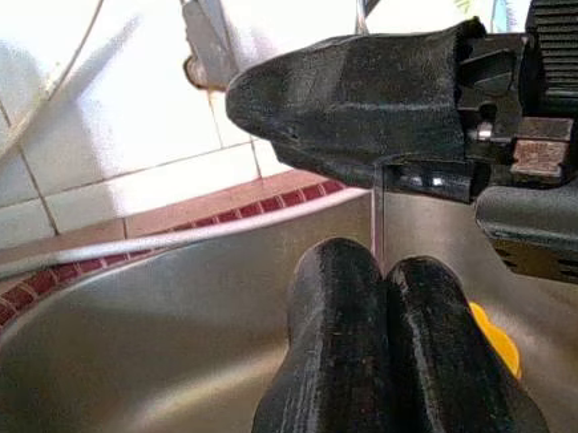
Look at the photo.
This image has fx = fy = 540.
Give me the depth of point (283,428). roughly 6.0 cm
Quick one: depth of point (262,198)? roughly 47.9 cm
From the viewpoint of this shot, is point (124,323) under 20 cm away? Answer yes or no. no
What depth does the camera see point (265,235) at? roughly 45.4 cm
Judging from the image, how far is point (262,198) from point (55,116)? roughly 18.1 cm
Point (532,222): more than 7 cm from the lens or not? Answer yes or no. yes
